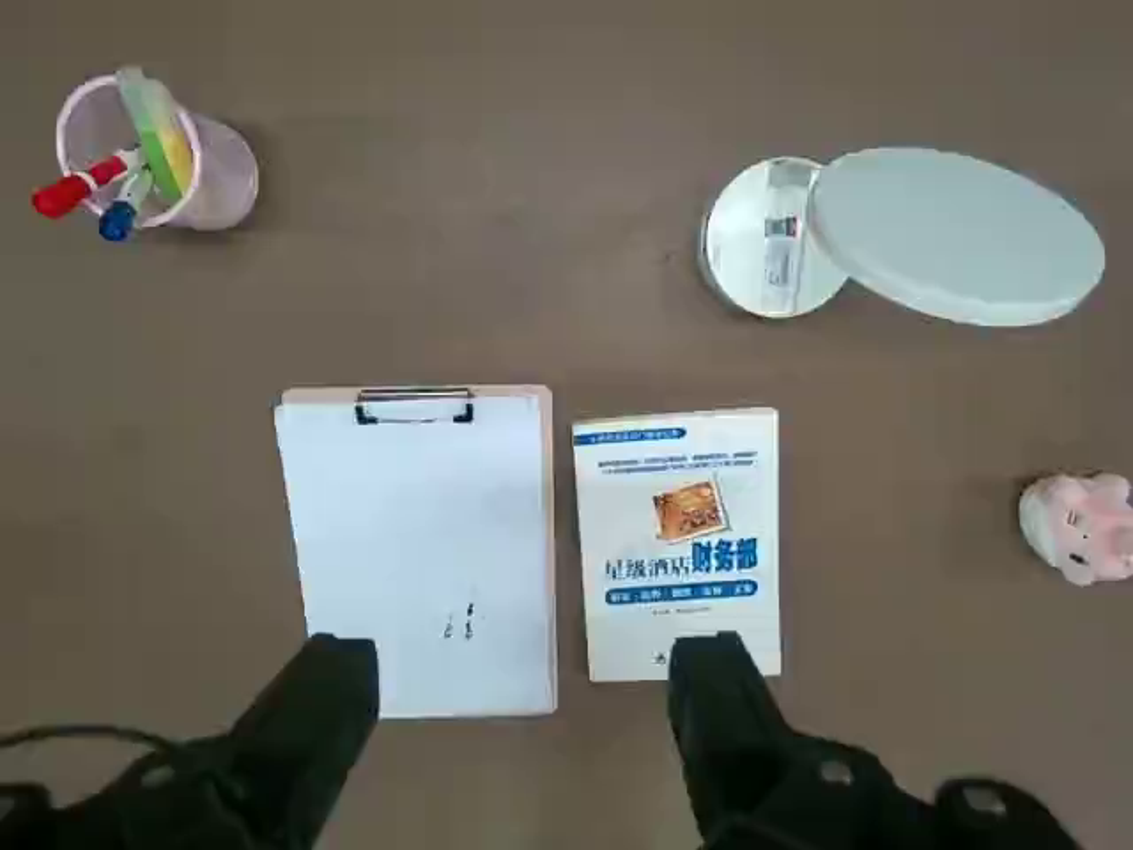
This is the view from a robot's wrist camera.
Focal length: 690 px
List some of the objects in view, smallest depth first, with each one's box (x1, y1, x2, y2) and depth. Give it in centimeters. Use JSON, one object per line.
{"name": "red marker", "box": [32, 149, 143, 220], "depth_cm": 40.7}
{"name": "blue marker", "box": [99, 168, 154, 243], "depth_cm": 41.2}
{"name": "pink pig figurine", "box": [1020, 475, 1133, 586], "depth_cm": 53.5}
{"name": "white book", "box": [574, 407, 781, 682], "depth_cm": 58.2}
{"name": "clipboard", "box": [274, 386, 558, 719], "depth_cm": 58.7}

